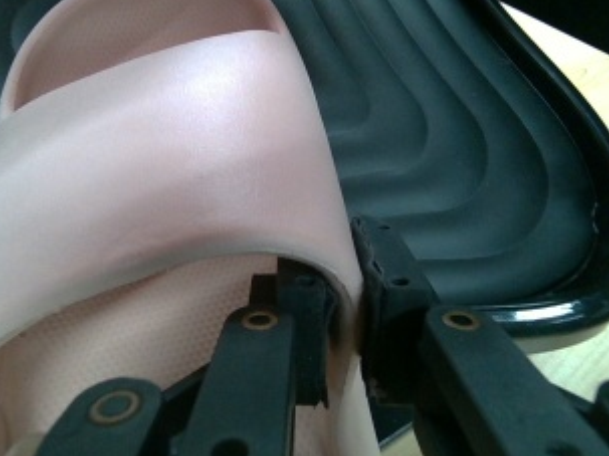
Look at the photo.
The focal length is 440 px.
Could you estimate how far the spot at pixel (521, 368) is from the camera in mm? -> 62 millimeters
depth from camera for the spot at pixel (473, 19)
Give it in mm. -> 207 millimeters
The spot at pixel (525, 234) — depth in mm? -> 183 millimeters
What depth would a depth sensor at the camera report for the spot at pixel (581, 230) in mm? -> 184 millimeters
